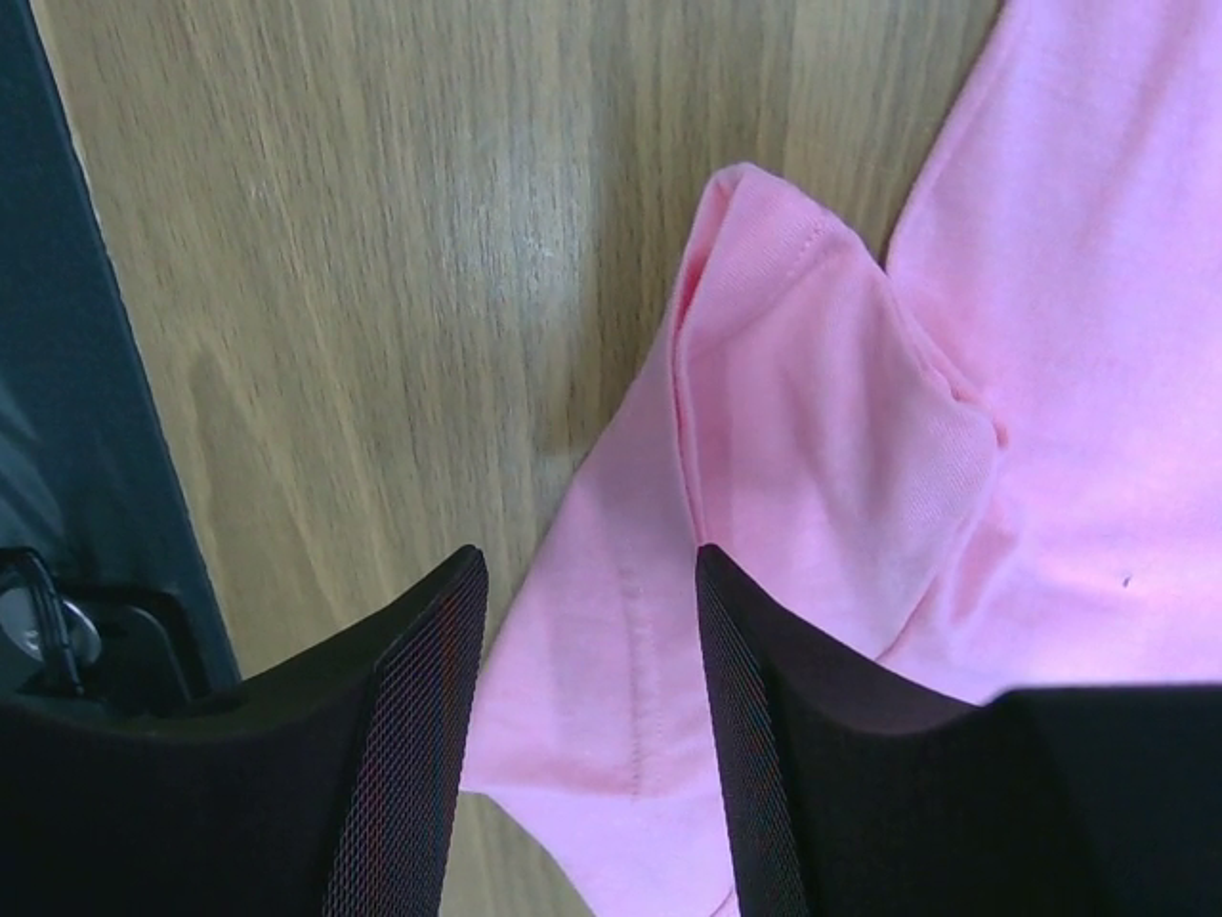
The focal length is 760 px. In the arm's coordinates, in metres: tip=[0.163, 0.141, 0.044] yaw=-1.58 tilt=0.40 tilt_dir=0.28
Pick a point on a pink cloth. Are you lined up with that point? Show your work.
Pink cloth: at (957, 453)
Spot straight below the gripper: (605, 497)
Error right in the picture ≈ 0.067 m
Error up in the picture ≈ 0.024 m
Picture right, in the arm's axes = (cos(yaw), sin(yaw)) = (cos(-1.58), sin(-1.58)) = (-0.009, -1.000)
Picture up, in the arm's axes = (-sin(yaw), cos(yaw)) = (1.000, -0.009)
Move = error right * picture right + error up * picture up = 0.067 * (-0.009, -1.000) + 0.024 * (1.000, -0.009) = (0.023, -0.067) m
Goal = tip + move = (0.163, 0.141) + (0.023, -0.067) = (0.186, 0.074) m
Distance to move = sqrt(0.023^2 + (-0.067)^2) = 0.071 m
Lined up (within 0.02 m)? 0.071 >= 0.02, so no
